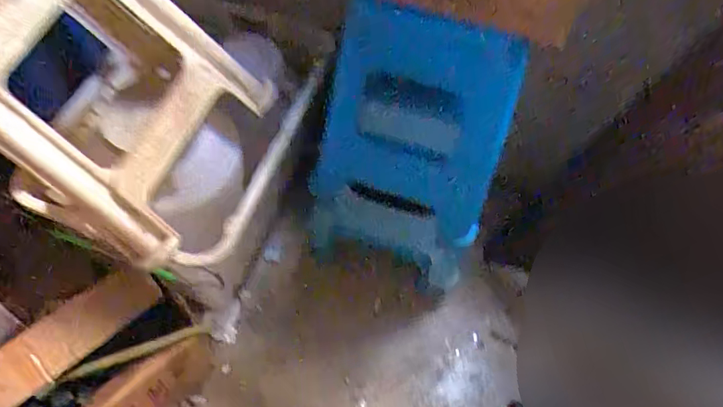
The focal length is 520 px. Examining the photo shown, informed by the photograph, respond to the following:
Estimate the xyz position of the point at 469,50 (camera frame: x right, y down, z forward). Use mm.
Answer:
(146, -213, 772)

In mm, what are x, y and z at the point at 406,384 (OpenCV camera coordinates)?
(97, 404, 1181)

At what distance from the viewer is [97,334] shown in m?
0.967

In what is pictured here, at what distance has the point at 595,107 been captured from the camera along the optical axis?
3.016 feet

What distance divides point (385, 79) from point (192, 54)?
36.7cm

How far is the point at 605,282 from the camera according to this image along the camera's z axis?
3.779 ft

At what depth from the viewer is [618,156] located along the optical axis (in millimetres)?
992

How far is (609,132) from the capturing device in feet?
3.174

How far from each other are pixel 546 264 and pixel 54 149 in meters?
0.972

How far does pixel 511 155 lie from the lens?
39.84 inches

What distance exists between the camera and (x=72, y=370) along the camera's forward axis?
3.079 feet

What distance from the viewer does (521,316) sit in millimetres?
1234

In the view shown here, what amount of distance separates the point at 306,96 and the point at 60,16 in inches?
19.72

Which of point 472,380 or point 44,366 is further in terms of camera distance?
point 472,380

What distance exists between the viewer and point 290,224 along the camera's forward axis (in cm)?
120.0

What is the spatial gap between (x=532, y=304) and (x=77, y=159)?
97.5 cm

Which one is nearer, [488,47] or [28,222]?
[488,47]

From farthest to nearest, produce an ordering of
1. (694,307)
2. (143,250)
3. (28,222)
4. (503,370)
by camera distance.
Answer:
(503,370), (694,307), (28,222), (143,250)

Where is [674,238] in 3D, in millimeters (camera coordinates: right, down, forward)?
(566, 66, 1055)

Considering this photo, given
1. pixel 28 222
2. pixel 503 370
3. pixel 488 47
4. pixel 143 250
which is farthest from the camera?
pixel 503 370

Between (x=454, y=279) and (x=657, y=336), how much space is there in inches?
16.07

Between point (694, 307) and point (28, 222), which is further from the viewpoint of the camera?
point (694, 307)

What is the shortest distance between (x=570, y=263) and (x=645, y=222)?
6.09 inches
